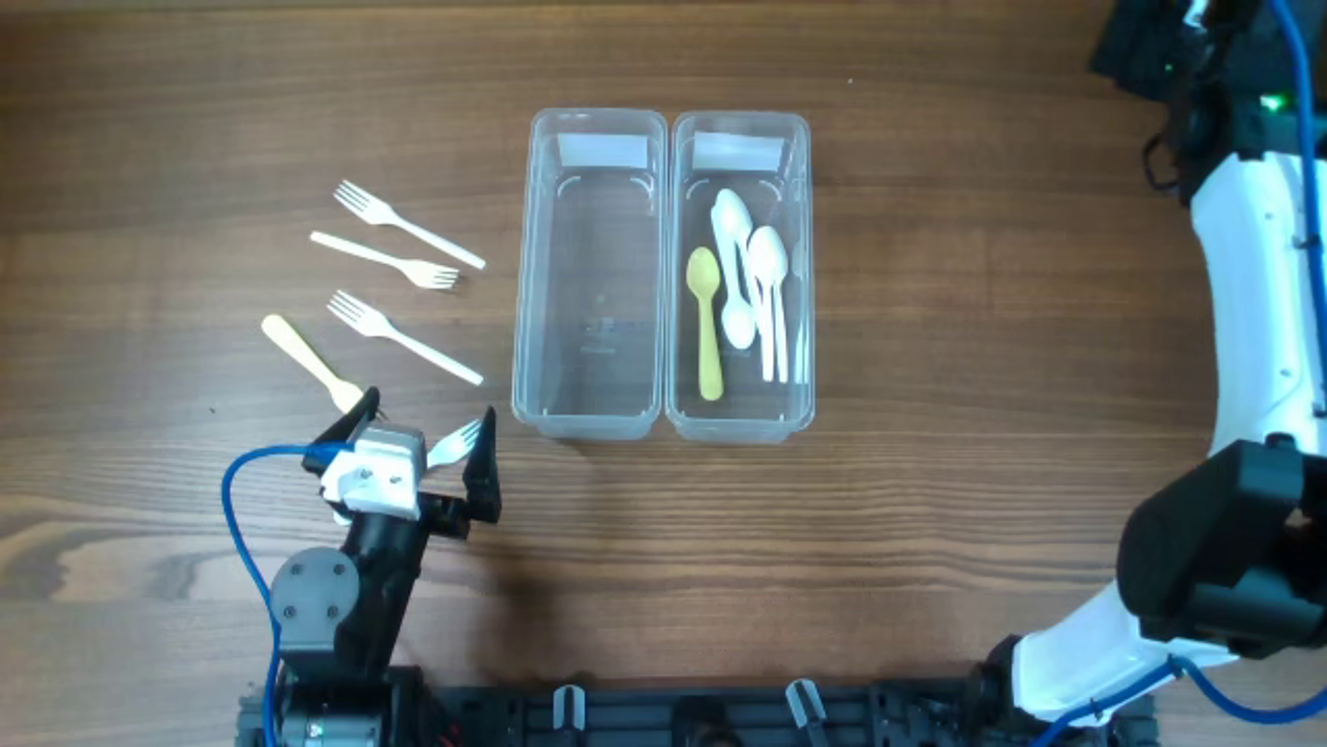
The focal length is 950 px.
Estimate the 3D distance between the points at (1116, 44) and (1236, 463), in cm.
40.4
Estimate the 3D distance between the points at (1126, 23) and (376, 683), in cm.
71.9
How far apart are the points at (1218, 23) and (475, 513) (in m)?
0.606
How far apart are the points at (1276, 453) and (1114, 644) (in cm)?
17.6
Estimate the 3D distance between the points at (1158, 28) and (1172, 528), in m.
0.390
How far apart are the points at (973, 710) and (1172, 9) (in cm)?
52.7
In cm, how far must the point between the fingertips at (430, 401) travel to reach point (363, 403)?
5.1
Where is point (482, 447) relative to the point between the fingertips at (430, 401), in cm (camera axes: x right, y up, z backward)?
5.0, -3.4, 4.1
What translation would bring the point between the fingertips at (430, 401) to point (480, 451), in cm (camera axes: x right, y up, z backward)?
4.9, -3.6, 4.4
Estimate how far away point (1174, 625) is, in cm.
48.6
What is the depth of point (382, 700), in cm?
63.7
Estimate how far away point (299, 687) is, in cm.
65.7
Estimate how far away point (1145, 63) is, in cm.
68.5
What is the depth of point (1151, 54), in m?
0.681
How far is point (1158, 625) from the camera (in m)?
0.494
